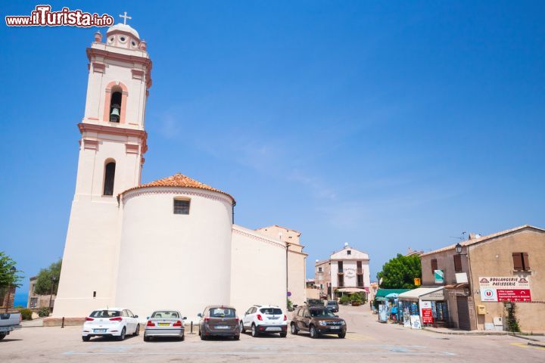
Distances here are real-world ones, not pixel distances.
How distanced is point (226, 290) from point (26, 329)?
38.9 ft

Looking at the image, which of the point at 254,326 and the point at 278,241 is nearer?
the point at 254,326

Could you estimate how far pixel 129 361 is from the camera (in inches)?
451

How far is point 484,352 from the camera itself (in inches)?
611

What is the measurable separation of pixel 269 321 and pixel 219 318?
2.76m

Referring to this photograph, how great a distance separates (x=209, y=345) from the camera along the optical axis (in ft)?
51.1

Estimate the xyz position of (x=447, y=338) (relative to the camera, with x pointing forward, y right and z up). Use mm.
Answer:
(21219, 9285, -8323)

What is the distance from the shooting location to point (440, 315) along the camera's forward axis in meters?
28.1

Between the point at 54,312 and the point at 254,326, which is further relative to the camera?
the point at 54,312

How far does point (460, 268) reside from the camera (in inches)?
1049

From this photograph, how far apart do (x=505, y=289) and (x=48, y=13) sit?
32096mm

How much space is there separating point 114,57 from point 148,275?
17103 millimetres

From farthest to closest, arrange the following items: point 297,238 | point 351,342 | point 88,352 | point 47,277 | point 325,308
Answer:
1. point 297,238
2. point 47,277
3. point 325,308
4. point 351,342
5. point 88,352

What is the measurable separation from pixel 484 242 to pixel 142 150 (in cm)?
2485

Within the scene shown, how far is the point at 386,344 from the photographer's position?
17234mm

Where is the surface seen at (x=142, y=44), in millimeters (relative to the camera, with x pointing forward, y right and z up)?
(31797, -10308, 10849)

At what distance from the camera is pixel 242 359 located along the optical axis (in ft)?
39.3

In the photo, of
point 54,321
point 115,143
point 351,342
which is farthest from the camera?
point 115,143

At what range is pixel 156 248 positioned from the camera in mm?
23672

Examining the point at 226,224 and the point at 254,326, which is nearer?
the point at 254,326

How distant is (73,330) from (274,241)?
14.2m

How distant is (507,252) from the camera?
2573 cm

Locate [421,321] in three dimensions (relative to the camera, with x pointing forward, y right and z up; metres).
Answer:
(27.11, 10.07, -9.45)
